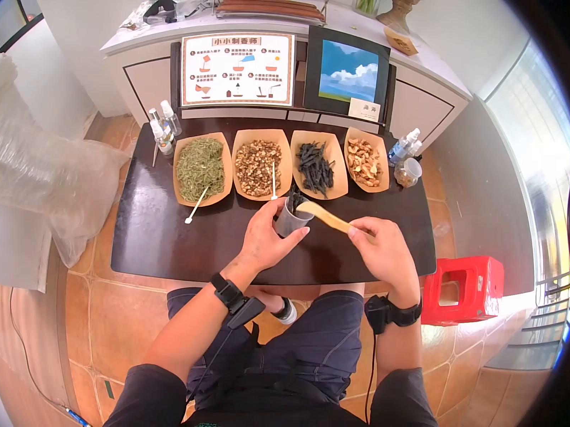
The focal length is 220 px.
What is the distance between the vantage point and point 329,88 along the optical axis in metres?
0.51

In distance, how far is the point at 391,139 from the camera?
593 millimetres

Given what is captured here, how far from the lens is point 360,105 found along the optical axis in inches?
20.96

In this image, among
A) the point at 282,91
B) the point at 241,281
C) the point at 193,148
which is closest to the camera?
the point at 241,281

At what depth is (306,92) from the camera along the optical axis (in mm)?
507

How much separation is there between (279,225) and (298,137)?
0.692ft

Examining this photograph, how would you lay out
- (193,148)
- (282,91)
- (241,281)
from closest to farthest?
(241,281) < (193,148) < (282,91)

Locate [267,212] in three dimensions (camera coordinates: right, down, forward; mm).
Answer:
(-30, -1, 364)

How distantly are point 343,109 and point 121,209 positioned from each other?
0.61m

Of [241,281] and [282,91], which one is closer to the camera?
[241,281]

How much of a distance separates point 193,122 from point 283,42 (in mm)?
665

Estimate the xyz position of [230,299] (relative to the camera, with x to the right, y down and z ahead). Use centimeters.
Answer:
(-8.4, 13.7, 32.1)

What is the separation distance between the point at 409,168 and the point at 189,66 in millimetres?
606

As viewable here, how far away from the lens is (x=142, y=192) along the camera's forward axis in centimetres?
40.1

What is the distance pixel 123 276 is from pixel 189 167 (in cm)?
83.9

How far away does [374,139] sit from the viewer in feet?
1.70

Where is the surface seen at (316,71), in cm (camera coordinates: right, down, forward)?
(9.4, -36.4, 47.6)

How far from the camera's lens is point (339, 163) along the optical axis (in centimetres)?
47.9

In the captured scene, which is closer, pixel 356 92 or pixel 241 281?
pixel 241 281

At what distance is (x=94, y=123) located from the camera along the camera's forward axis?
101.3cm

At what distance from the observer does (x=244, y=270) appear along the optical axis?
1.142ft

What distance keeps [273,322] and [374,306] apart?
2.396 ft

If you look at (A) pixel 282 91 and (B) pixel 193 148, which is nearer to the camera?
(B) pixel 193 148
